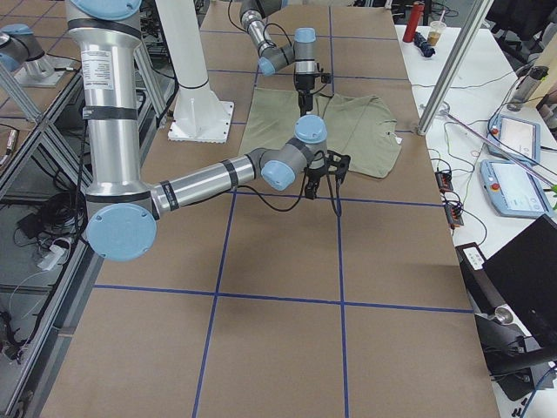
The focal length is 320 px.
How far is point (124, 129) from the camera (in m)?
0.583
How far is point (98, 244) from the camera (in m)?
0.578
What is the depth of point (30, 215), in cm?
202.6
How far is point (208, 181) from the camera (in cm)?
81.1
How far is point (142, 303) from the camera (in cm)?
100.3
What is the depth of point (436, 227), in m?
1.159
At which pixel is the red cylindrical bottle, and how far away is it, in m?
(414, 19), 1.957 m
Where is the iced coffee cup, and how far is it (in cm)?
(434, 31), 202.4 cm
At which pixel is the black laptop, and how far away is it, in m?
(518, 281), 0.897 m
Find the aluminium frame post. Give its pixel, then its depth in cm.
(478, 13), 102.1 cm
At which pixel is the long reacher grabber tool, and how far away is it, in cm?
(445, 111), 168.6 cm
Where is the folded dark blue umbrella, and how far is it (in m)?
(420, 41), 2.029 m
